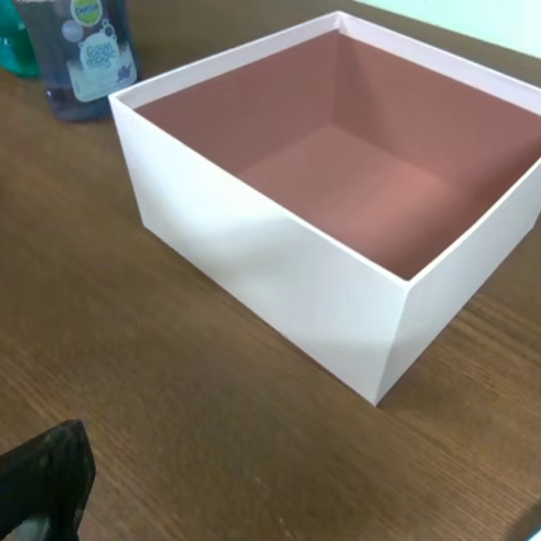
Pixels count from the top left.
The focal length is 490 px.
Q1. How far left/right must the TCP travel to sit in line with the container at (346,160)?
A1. 1.4 centimetres to the right to line up with the container at (346,160).

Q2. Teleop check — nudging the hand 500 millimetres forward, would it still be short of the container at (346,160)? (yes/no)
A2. No.

